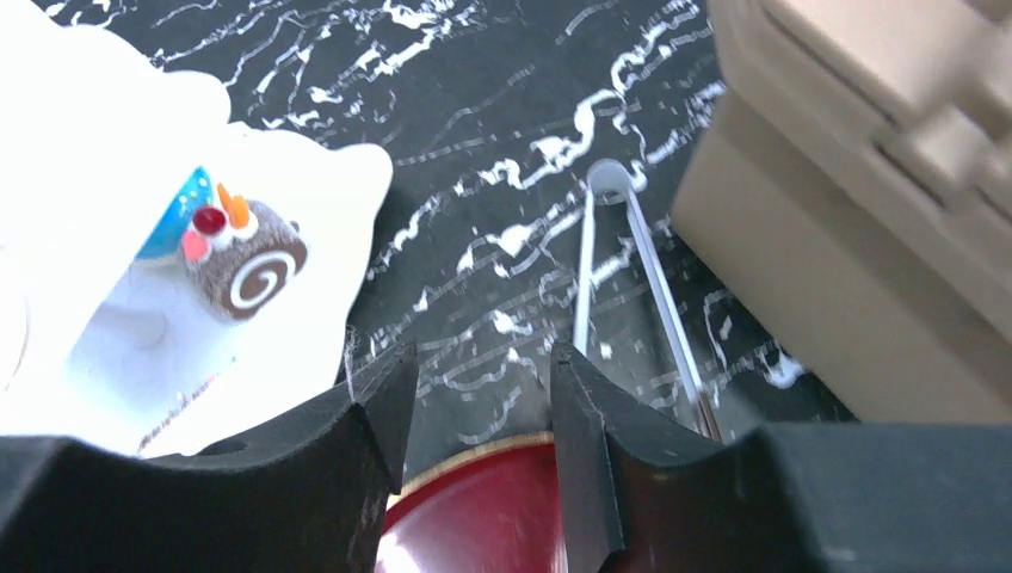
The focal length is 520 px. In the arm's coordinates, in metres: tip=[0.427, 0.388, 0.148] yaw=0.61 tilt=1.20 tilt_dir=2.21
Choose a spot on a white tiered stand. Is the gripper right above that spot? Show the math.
White tiered stand: pixel (117, 346)
Spot straight below the gripper: (508, 403)
Error right in the image: about -0.217 m
Error up in the image: about 0.032 m
Image right, in the arm's axes = (cos(yaw), sin(yaw)) = (cos(0.61), sin(0.61)) = (0.820, 0.573)
Image up, in the arm's axes = (-sin(yaw), cos(yaw)) = (-0.573, 0.820)
Move = error right * image right + error up * image up = -0.217 * (0.820, 0.573) + 0.032 * (-0.573, 0.820) = (-0.196, -0.098) m
Goal = tip + move = (0.427, 0.388) + (-0.196, -0.098) = (0.231, 0.290) m
Distance to move = sqrt((-0.196)^2 + (-0.098)^2) = 0.219 m
Lined up (within 0.02 m)? 0.219 >= 0.02, so no
